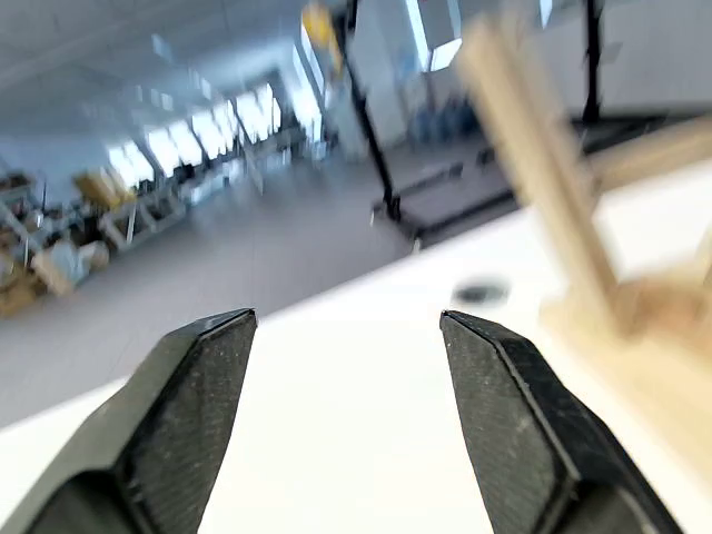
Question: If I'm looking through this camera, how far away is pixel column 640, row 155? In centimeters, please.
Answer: ~20.4 centimeters.

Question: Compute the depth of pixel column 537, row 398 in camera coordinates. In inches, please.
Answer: ~2.3 inches.

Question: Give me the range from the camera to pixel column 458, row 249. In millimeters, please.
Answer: ~457 millimeters.

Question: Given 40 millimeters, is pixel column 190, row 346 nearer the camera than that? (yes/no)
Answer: No.

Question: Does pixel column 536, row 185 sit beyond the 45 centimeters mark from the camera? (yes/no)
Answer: No.

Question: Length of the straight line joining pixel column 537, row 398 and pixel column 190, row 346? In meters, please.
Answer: ~0.066 meters.

